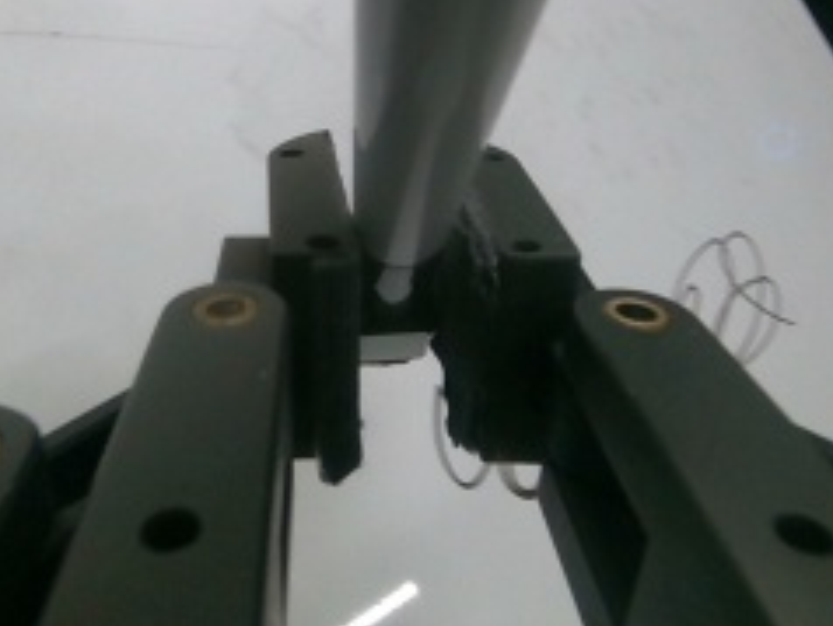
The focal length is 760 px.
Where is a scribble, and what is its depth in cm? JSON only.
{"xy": [747, 288], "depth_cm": 22.8}
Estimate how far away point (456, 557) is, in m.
0.149
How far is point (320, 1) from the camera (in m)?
0.188
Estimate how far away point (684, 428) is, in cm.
6.3
